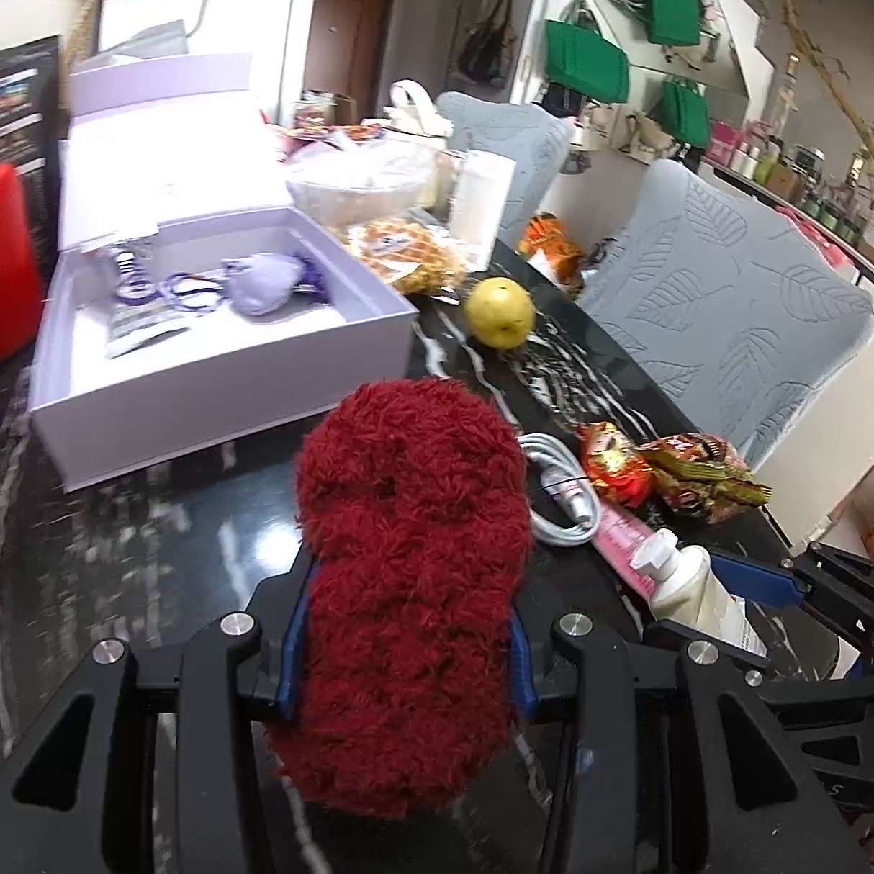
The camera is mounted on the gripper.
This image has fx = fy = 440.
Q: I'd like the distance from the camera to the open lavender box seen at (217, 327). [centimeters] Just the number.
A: 30.8
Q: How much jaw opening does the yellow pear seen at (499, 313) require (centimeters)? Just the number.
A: 5.8
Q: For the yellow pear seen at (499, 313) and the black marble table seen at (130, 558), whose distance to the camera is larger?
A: yellow pear
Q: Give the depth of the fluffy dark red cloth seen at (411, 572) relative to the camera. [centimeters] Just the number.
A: 8.3
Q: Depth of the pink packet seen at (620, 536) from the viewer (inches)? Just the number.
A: 8.6
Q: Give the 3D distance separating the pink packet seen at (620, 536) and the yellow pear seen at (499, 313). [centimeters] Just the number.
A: 17.9
